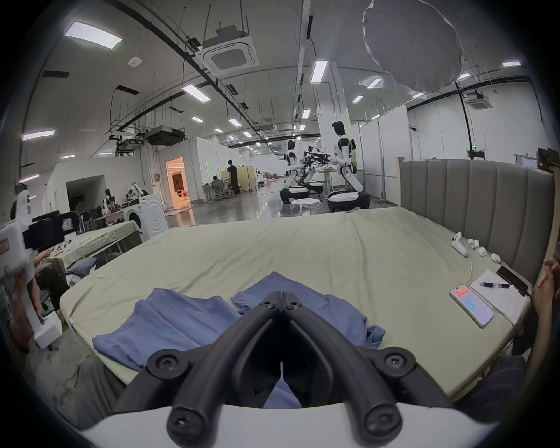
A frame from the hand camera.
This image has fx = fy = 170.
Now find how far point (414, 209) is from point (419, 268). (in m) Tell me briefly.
Around 0.69 m, point to point.
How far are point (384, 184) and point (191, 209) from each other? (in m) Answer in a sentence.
It comes to 6.32 m.
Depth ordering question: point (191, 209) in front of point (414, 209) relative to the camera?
no
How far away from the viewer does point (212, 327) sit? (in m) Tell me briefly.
About 0.30 m.
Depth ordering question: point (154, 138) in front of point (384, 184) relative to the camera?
no
